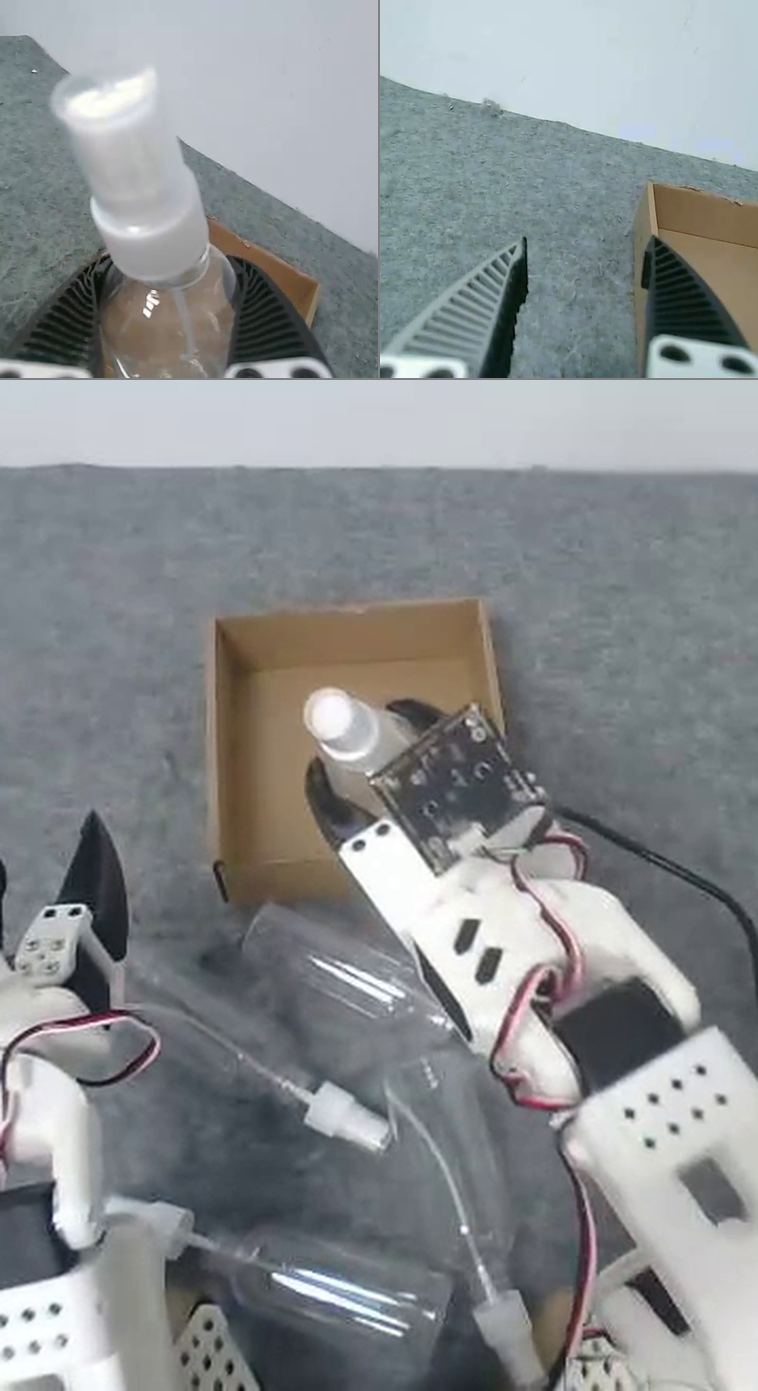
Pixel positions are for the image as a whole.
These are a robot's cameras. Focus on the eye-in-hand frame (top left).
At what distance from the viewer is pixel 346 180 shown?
0.397 meters

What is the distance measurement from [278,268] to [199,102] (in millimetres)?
252

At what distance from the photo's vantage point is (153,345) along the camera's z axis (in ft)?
0.324

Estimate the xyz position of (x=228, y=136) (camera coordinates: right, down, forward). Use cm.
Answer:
(5.1, -6.9, 46.6)

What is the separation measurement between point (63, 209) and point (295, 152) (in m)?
0.268

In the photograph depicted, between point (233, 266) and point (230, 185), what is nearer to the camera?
point (233, 266)

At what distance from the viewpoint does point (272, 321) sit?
0.297ft

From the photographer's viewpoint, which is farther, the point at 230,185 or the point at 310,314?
the point at 230,185

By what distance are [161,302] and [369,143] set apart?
342mm

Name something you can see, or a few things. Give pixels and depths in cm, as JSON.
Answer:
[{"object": "capped bottle", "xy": [153, 228], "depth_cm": 8.3}]

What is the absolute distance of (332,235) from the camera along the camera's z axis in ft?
1.382

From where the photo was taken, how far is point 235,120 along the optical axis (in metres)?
0.451

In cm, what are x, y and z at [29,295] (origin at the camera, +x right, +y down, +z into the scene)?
(-12.6, 8.5, 28.2)

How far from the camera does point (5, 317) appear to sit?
26.5 centimetres

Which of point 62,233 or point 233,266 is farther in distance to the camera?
point 62,233

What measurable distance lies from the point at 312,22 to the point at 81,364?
0.371 m

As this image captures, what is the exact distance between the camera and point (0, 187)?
14.36 inches

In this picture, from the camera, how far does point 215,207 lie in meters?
0.411
